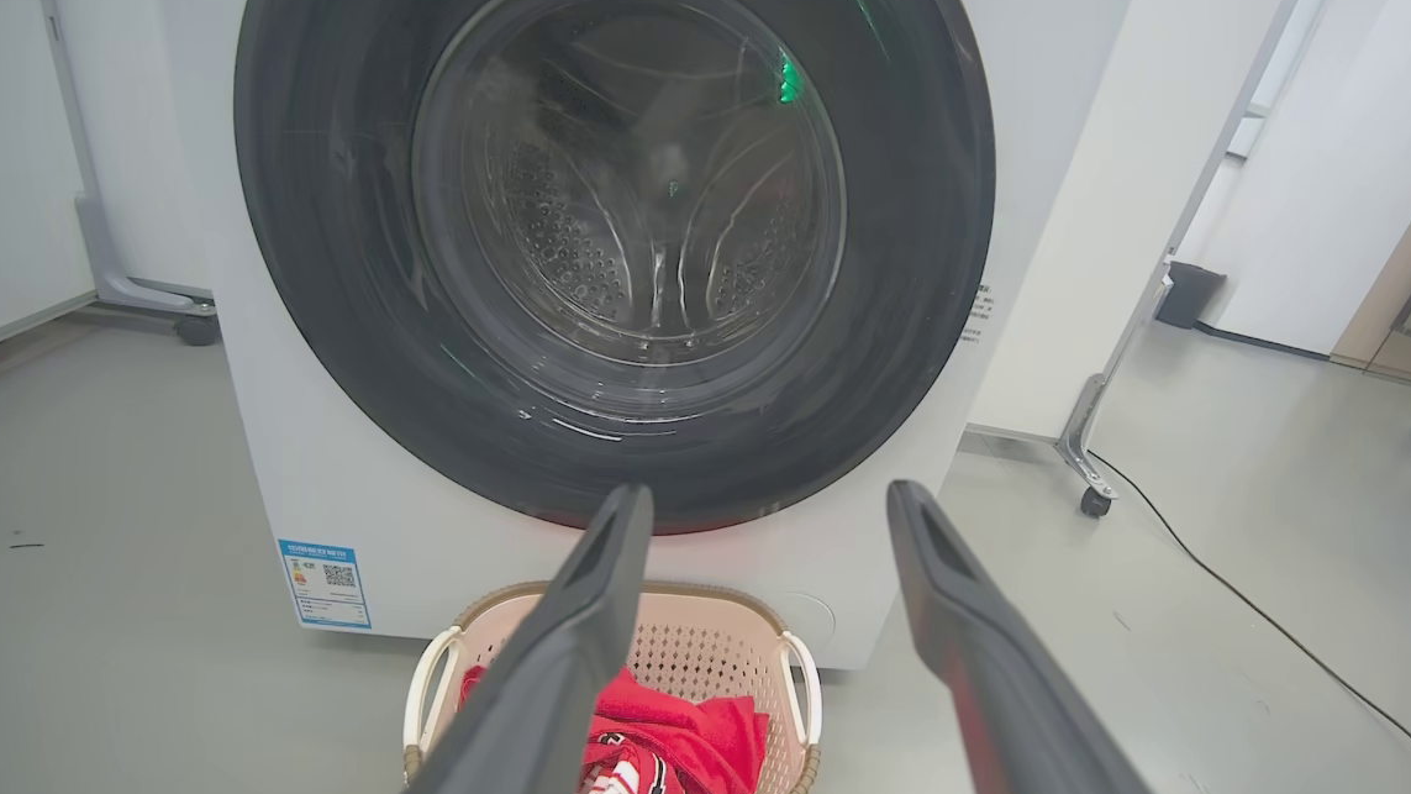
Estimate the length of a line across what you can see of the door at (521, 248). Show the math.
Real size ≈ 45.5 cm
Endpoints: (261, 248), (986, 248)
Size in the image = 986 − 261 = 725 px
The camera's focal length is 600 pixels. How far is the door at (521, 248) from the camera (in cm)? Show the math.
Distance from the camera = focal length × real size / size in the image = 600 × 45.5 / 725 = 37.7 cm
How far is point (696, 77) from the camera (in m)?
0.395
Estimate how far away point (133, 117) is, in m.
0.818
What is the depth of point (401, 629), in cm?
56.5
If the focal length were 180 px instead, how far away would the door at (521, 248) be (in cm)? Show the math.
Distance from the camera = focal length × real size / size in the image = 180 × 45.5 / 725 = 11.3 cm
